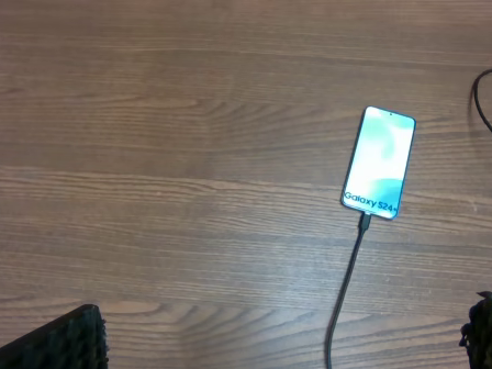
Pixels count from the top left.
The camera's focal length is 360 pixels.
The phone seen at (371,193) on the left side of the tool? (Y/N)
N
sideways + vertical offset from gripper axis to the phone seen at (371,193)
12.6 cm to the right; 13.1 cm down
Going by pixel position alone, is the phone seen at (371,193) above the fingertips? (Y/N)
Y
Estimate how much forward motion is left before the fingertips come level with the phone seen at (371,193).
roughly 35.8 cm
